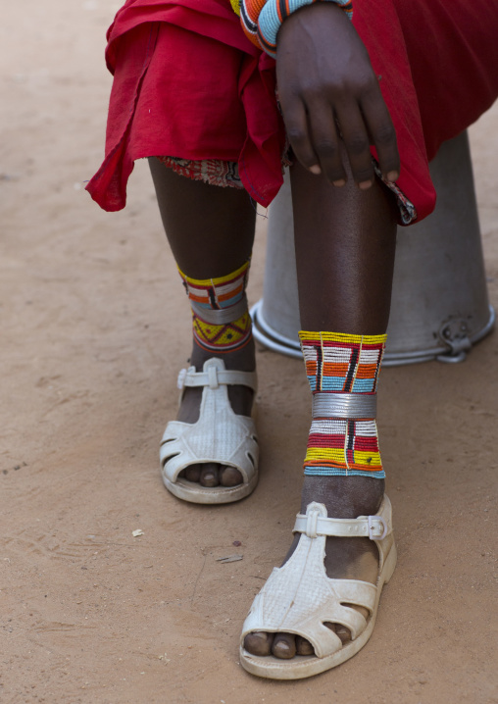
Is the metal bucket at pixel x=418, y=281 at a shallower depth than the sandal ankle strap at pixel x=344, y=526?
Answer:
nope
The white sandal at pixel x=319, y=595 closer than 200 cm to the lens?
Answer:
yep
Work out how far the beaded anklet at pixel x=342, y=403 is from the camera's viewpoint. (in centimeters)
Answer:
112.5 cm from the camera.
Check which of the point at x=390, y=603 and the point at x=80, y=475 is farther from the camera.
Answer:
I think the point at x=80, y=475.
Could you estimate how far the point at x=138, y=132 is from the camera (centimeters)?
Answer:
That's 112.9 cm.
